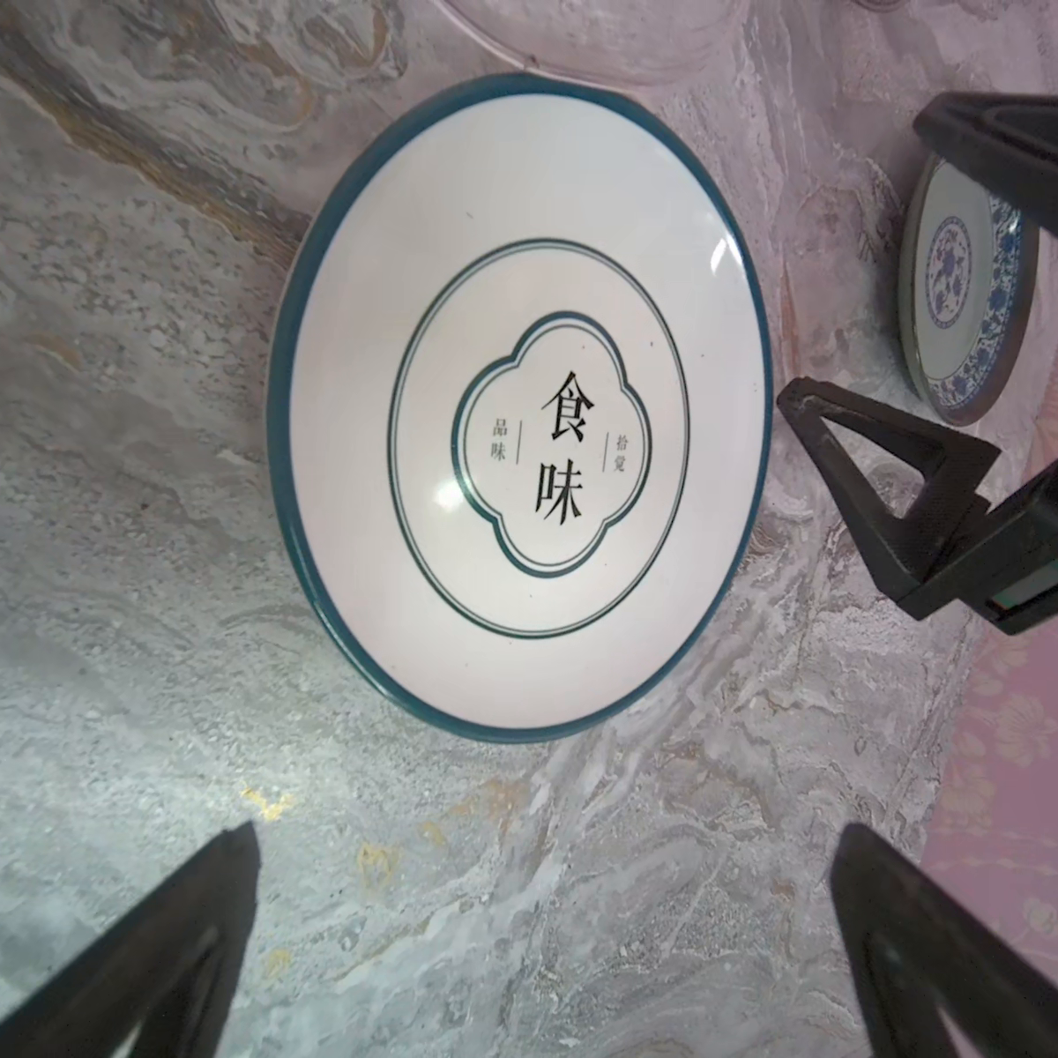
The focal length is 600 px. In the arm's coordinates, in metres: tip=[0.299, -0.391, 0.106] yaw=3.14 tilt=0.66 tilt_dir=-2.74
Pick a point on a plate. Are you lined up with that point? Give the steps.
Plate: pixel (525, 387)
Going straight down, the gripper lands at: (369, 679)
Offset right in the image ≈ 0.059 m
Offset up in the image ≈ 0.068 m
Image right, in the arm's axes = (cos(yaw), sin(yaw)) = (cos(3.14), sin(3.14)) = (-1.000, 0.002)
Image up, in the arm's axes = (-sin(yaw), cos(yaw)) = (-0.002, -1.000)
Move = offset right × image right + offset up × image up = 0.059 × (-1.000, 0.002) + 0.068 × (-0.002, -1.000) = (-0.059, -0.068) m
Target = tip + move = (0.299, -0.391) + (-0.059, -0.068) = (0.240, -0.459) m
Length of the move = √((-0.059)² + (-0.068)²) = 0.090 m
Lined up (within 0.02 m)? 0.090 ≥ 0.02, so no
